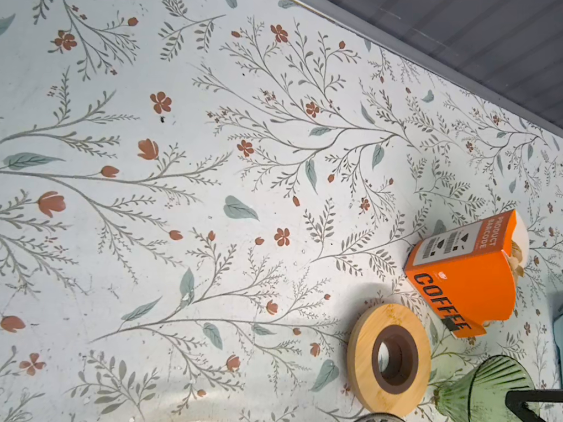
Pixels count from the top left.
Tell me how far into the scene the point at (237, 130) sits, measured from the camera. Answer in cm. Roughly 34.6 centimeters from the viewpoint.
What's the distance from my viewpoint to the point at (391, 201)? Answer in cm. Depth: 41.6 centimeters.
what is distance of the point at (272, 76) to the camera
Answer in cm. It's 37.7 centimeters away.
Does the camera see the point at (248, 153) from a shorter distance than the point at (132, 398)? (yes/no) No.
How far is the point at (114, 346) from me, looking through this camera? Answer in cm. Approximately 26.5 centimeters.
What's the depth to the point at (218, 192)? Answer in cm. The point at (218, 192) sits about 32.5 centimeters away.
